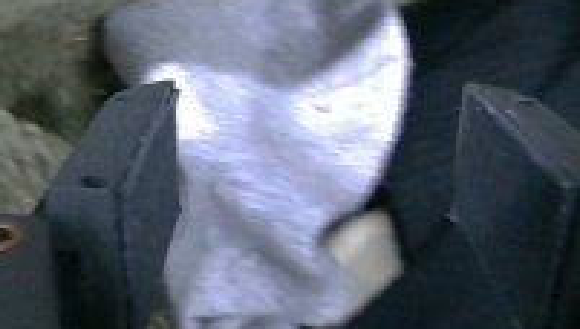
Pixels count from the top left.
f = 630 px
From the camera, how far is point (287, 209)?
About 14.9 centimeters

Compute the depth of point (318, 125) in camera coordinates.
About 15.2 centimeters

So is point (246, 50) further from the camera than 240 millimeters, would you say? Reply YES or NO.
NO

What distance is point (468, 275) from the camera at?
About 15.0 centimeters

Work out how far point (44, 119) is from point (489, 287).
About 10.9 centimeters

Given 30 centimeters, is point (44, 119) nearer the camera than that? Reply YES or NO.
YES

